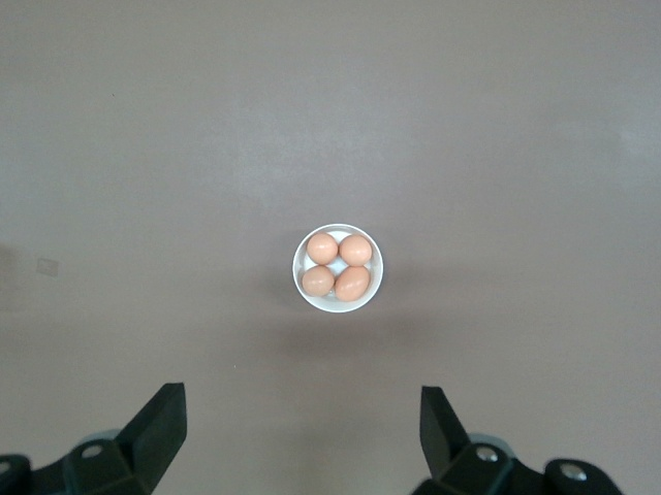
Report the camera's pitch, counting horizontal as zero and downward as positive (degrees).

83

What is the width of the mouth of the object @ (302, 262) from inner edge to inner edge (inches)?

4.4

